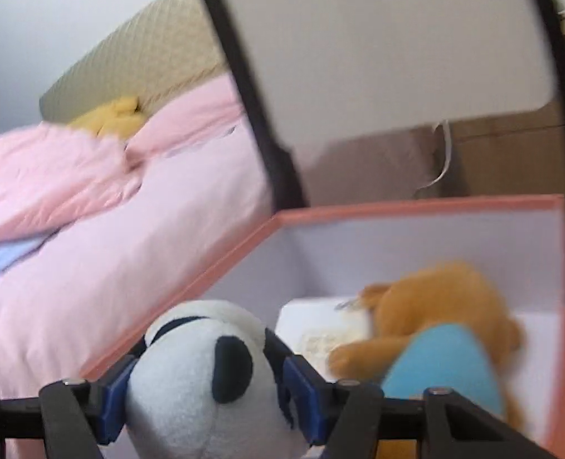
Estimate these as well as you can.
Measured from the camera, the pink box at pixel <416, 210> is 0.363 meters away.
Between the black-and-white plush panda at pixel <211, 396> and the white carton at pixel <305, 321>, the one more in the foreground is the black-and-white plush panda.
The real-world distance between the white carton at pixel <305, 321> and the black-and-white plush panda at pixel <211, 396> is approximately 0.244 meters.
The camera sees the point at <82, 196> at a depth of 0.673 meters.
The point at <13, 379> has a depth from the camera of 0.255 meters.
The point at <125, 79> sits 1.498 meters from the camera.
